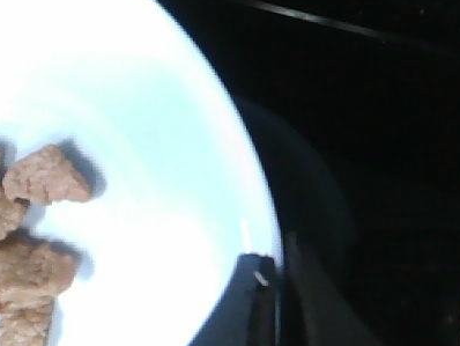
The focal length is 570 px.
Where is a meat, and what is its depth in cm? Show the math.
Pixel: (44, 178)
Edges: (42, 148), (48, 204)
Span in the image = sqrt((48 - 42)^2 + (204 - 148)^2) = 56 px
Physical span: about 1.5 cm
Distance from the camera = focal length * physical span / span in the image = 570 * 1.5 / 56 = 15.3 cm
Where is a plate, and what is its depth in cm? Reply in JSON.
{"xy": [46, 49], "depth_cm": 14.3}
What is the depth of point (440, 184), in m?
0.169
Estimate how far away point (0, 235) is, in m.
0.148
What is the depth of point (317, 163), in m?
0.179
